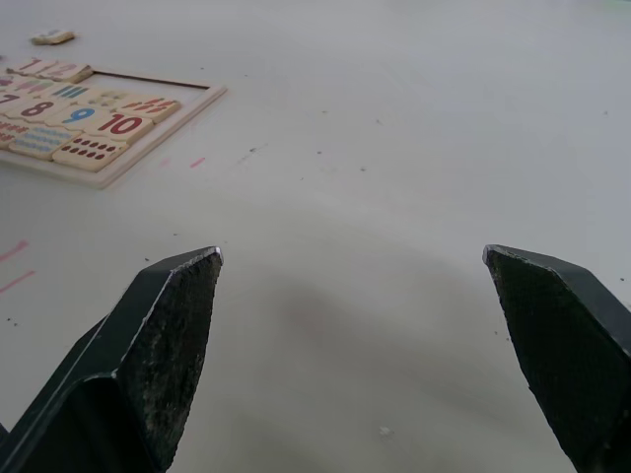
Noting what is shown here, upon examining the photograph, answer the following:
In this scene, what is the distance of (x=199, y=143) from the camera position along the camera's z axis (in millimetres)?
230

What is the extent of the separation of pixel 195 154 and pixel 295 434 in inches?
6.65

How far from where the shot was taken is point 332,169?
0.202 metres

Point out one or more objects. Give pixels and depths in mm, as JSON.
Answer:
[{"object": "board", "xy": [148, 125], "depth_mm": 240}]

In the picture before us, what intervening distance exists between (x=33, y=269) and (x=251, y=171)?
0.351ft

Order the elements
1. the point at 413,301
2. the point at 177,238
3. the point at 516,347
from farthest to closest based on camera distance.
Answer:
the point at 177,238
the point at 413,301
the point at 516,347

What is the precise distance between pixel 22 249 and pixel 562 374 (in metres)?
0.202

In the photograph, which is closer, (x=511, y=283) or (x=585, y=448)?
(x=585, y=448)

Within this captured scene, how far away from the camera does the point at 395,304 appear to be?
0.134m

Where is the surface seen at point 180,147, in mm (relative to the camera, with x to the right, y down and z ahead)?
(-79, -52, 228)

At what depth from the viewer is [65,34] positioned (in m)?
0.388

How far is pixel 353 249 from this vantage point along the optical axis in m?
0.158

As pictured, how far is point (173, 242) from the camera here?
0.167 m

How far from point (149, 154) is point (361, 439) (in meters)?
0.192

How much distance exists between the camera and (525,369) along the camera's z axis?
0.083 meters

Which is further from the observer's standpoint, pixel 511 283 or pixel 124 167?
pixel 124 167

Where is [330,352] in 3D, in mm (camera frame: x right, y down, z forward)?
(5, 37, 122)

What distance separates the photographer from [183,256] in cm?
8.8
